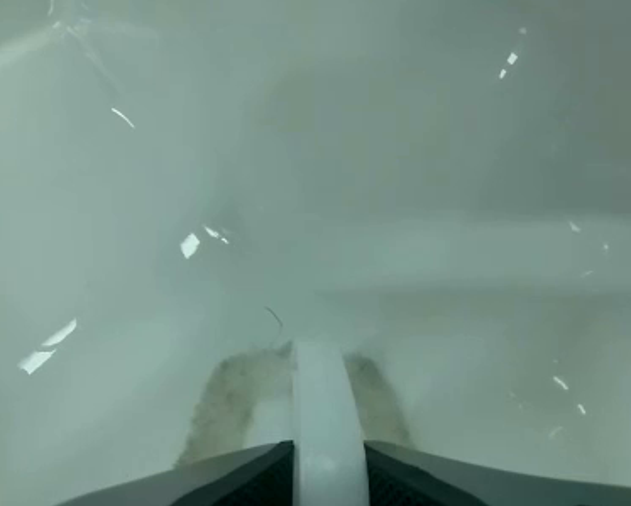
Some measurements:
I want to know how far the spot at [136, 246] is from the spot at [200, 466].
[A] 14.2 cm
[B] 43.5 cm
[C] 76.3 cm
[D] 24.8 cm
Answer:
D
At what distance from the camera does the spot at [359, 454] appear?
[A] 7.3 cm
[B] 3.4 cm
Answer:
A
Seen from the camera, which is farther off, the spot at [136, 237] or the spot at [273, 457]?
[A] the spot at [136, 237]
[B] the spot at [273, 457]
Answer:
A
i need the depth for the spot at [320, 451]
[A] 2.1 cm
[B] 7.4 cm
[C] 13.9 cm
[D] 4.0 cm
Answer:
B
